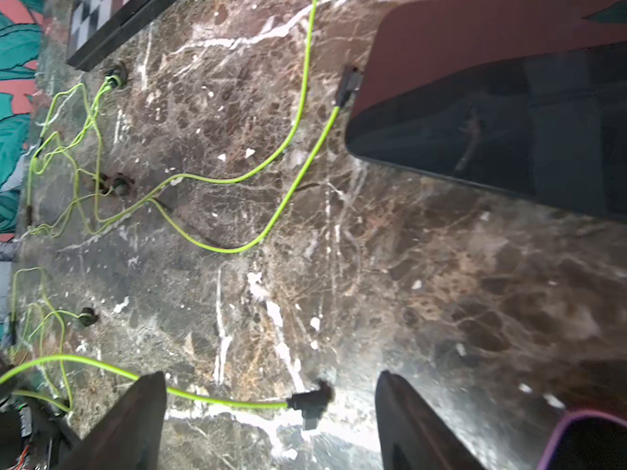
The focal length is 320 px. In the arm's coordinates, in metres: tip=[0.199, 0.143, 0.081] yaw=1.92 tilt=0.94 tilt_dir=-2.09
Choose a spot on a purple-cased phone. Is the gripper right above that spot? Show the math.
Purple-cased phone: at (626, 453)
Going straight down, the gripper lands at: (371, 351)
Gap right in the picture ≈ 0.077 m
Gap up in the picture ≈ -0.015 m
Picture right, in the arm's axes = (cos(yaw), sin(yaw)) = (cos(1.92), sin(1.92)) = (-0.342, 0.940)
Picture up, in the arm's axes = (-sin(yaw), cos(yaw)) = (-0.940, -0.342)
Move = gap right × picture right + gap up × picture up = 0.077 × (-0.342, 0.940) + (-0.015) × (-0.940, -0.342) = (-0.012, 0.078) m
Goal = tip + move = (0.199, 0.143) + (-0.012, 0.078) = (0.187, 0.221) m
Length of the move = √((-0.012)² + 0.078²) = 0.079 m
Lined up (within 0.02 m)? 0.079 ≥ 0.02, so no
